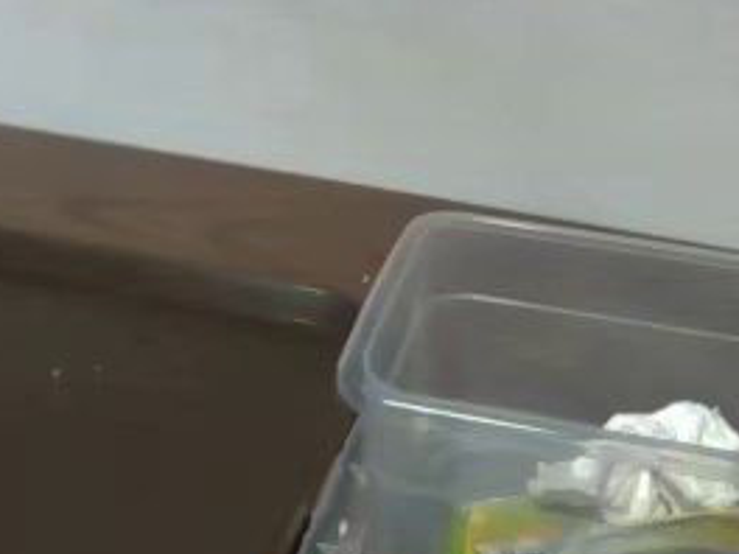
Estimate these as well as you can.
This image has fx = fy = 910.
* **the spot at (314, 499)-to-spot at (228, 23) depth gap:** 25.1 centimetres
* **viewer distance to the spot at (303, 393):** 41.1 centimetres
* **foreground pick, the spot at (670, 505) vs the spot at (337, 102):** The spot at (670, 505)
* **depth reading for the spot at (289, 141):** 61.9 centimetres
* **camera-to-spot at (418, 155) distance:** 59.7 centimetres
* **distance from the spot at (314, 499) to the spot at (418, 155):** 30.4 centimetres
